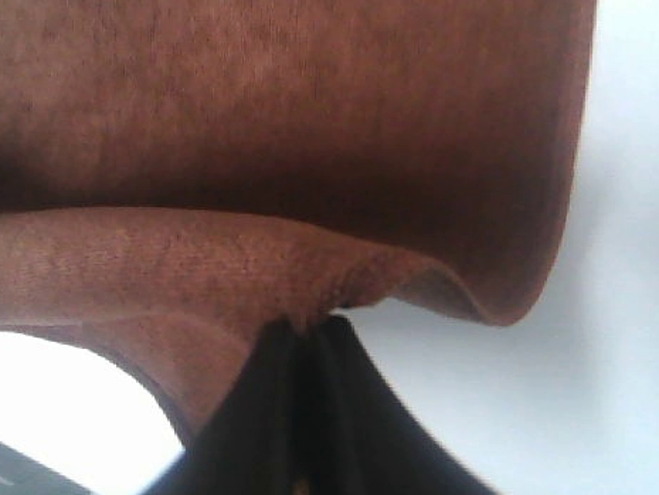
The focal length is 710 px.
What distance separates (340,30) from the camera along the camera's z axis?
20.1cm

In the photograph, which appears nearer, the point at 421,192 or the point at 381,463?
the point at 381,463

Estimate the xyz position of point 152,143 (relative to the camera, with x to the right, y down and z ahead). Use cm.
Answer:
(-6.2, -3.6, 24.4)

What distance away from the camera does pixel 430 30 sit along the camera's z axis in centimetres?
18.8

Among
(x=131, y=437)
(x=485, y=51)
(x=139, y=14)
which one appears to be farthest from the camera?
(x=131, y=437)

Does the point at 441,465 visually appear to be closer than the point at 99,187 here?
Yes

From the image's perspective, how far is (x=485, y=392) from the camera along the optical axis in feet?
0.663

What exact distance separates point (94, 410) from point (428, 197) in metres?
0.175

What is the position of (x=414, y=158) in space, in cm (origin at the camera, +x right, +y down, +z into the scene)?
(2.4, -2.5, 19.9)

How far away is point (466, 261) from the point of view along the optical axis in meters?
0.197

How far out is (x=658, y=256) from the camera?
0.560 ft

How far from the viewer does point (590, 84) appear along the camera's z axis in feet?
0.556

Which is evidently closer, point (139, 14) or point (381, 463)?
point (381, 463)

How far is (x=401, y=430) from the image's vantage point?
0.085 metres

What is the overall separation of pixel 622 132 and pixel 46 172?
207 mm

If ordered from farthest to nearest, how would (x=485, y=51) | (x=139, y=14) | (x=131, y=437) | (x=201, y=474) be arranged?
(x=131, y=437), (x=139, y=14), (x=485, y=51), (x=201, y=474)

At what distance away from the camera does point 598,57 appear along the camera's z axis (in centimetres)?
16.7

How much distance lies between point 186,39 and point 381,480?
0.609 ft

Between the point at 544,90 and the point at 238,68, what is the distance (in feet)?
0.311

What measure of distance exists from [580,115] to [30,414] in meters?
0.263

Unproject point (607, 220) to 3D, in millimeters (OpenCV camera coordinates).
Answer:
(67, -7, 175)

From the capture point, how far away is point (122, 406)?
0.284 m

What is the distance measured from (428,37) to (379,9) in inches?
0.66
